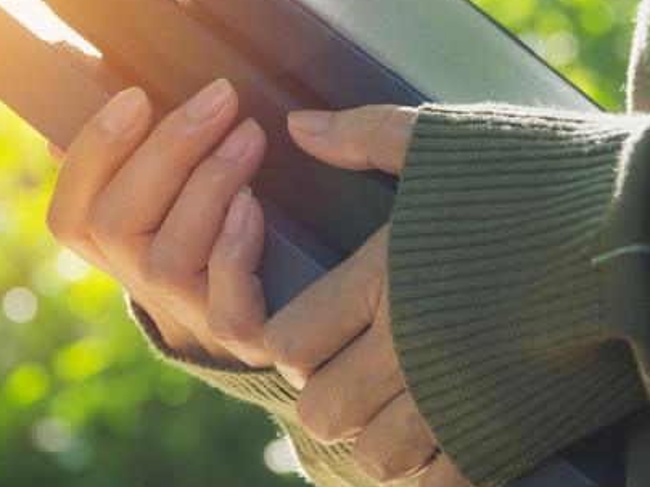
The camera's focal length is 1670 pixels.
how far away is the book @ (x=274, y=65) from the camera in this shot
49.4 centimeters
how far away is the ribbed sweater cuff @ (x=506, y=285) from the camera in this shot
43.7 centimeters
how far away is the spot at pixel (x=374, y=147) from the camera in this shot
47.3 centimeters
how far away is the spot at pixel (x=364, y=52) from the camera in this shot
48.5 centimeters
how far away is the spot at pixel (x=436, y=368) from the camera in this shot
44.1 centimeters
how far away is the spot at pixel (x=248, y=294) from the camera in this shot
50.3 centimeters
